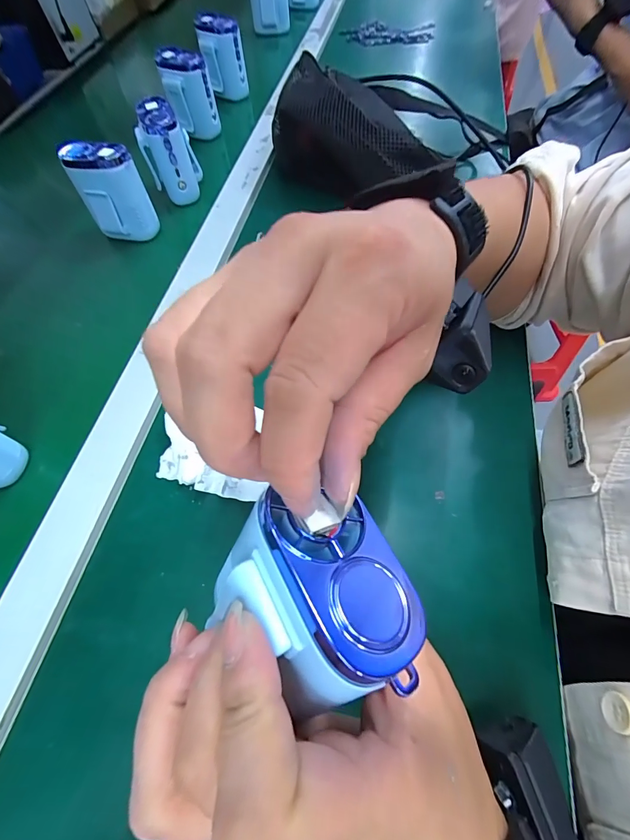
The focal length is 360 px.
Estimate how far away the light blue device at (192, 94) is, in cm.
48.6
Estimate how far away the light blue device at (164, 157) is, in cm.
42.2
